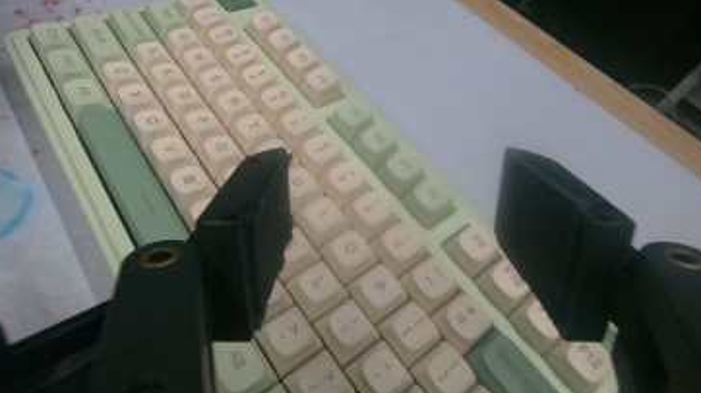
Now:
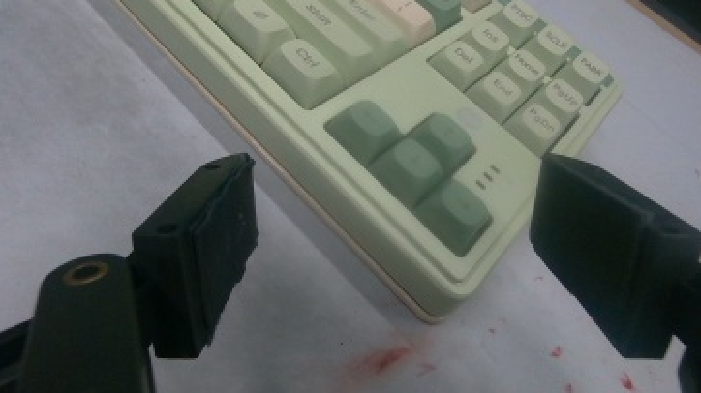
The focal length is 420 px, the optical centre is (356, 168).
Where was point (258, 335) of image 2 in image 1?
out of view
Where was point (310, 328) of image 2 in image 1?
out of view
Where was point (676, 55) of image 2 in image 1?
out of view
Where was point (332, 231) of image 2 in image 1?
out of view
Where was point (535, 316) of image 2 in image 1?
out of view
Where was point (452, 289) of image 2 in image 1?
out of view
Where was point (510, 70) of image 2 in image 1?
out of view
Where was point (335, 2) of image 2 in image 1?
out of view
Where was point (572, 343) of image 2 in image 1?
out of view
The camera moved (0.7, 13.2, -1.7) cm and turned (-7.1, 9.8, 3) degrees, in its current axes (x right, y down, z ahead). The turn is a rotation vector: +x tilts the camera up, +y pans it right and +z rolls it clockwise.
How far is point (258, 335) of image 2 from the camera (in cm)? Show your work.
Match in image 1: out of view, so can't triangulate
Depth ≈ 11.0 cm
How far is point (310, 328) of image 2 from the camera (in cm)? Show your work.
Match in image 1: out of view, so can't triangulate
Depth ≈ 11.6 cm
